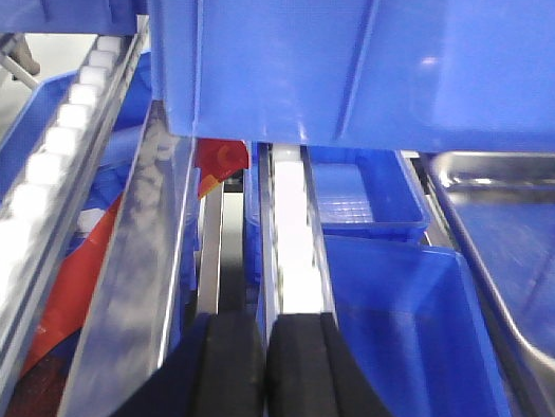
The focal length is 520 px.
Input: Compute the depth of the big bin at pixel [375, 49] in camera coordinates.
[1] 55.7cm [2] 18.7cm [3] 10.9cm [4] 32.3cm
Output: [4] 32.3cm
Input: How far from the camera would you say pixel [66, 187] is?
[1] 10.8cm [2] 35.7cm [3] 19.7cm [4] 6.0cm
Output: [2] 35.7cm
Input: The roller track at pixel [28, 206] is how far from the camera?
[1] 152.1cm [2] 71.1cm [3] 33.2cm
Output: [3] 33.2cm
Input: Say the depth of pixel [284, 112].
[1] 35.7cm [2] 63.2cm [3] 20.2cm
Output: [1] 35.7cm
